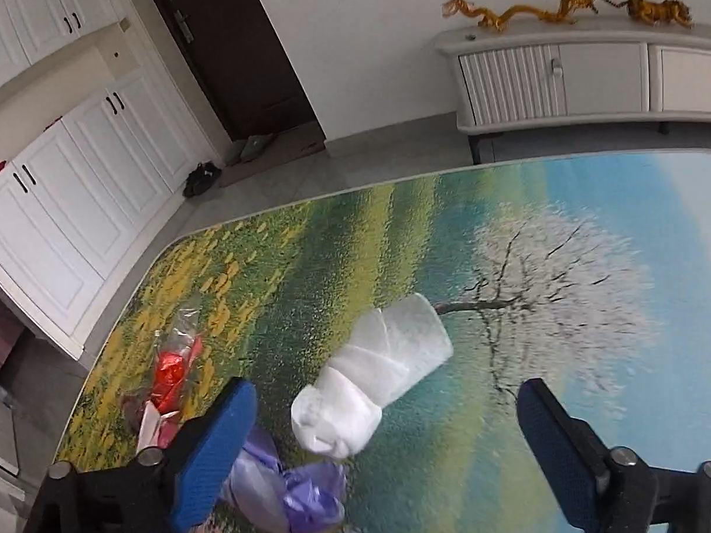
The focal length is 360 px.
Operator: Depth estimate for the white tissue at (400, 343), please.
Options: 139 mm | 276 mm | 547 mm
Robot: 139 mm
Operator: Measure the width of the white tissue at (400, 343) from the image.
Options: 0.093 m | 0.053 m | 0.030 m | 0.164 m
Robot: 0.030 m
